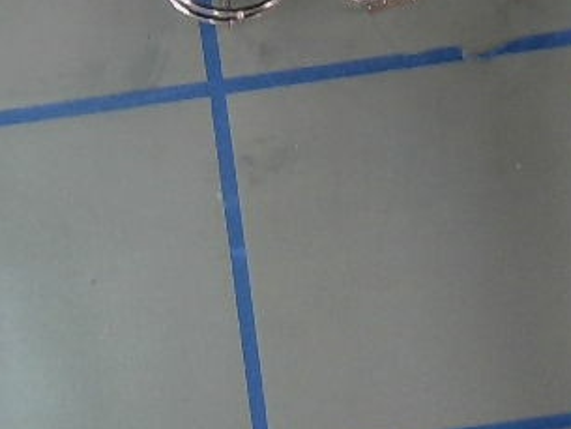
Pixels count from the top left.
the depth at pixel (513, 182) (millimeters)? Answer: About 566 millimeters
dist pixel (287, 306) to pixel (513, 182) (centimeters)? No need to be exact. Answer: About 16 centimeters
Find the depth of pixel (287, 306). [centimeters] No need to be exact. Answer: About 56 centimeters
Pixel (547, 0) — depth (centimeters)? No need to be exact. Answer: About 55 centimeters
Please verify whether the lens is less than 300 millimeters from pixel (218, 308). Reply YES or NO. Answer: NO
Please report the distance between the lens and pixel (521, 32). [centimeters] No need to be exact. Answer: About 55 centimeters
